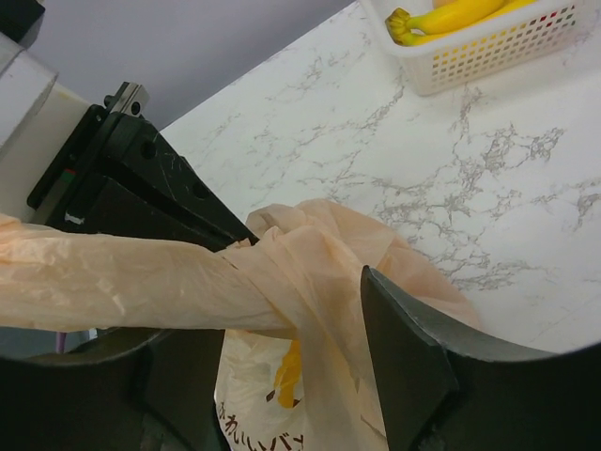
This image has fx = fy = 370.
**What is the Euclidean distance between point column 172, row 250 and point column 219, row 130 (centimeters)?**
54.3 cm

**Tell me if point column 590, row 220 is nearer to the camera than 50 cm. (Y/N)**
Y

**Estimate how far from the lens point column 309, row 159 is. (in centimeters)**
51.0 cm

